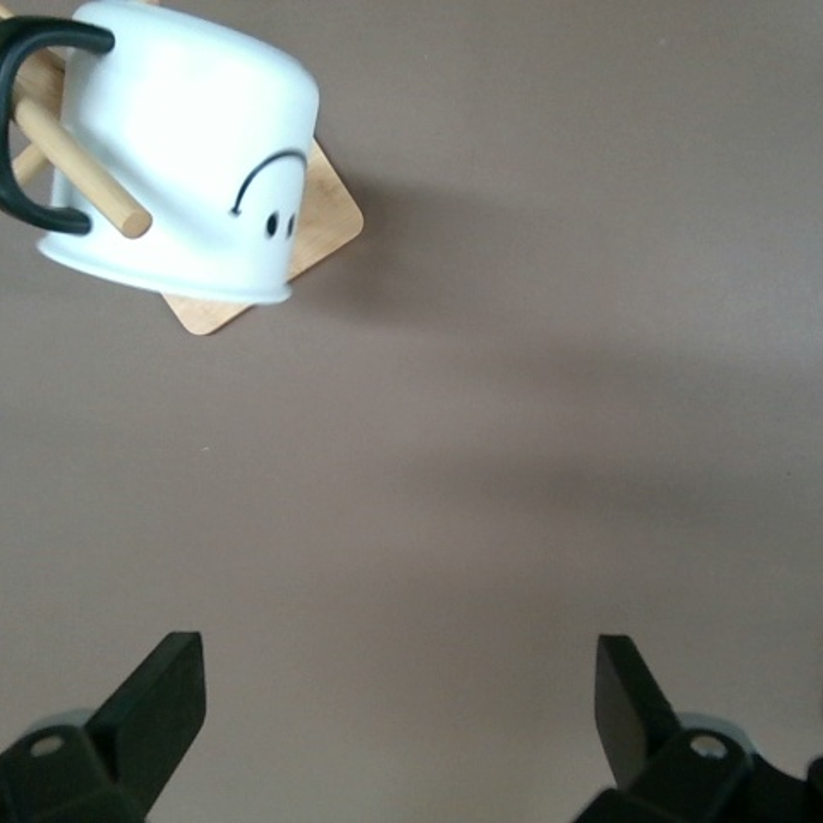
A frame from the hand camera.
As shown by the wrist cam, the gripper reaches the black handle at pixel (4, 47) in aim by moving up.
The lateral correction needed for the black handle at pixel (4, 47) is to the left.
The approach depth from the fingertips to the black handle at pixel (4, 47) is about 3.8 cm.
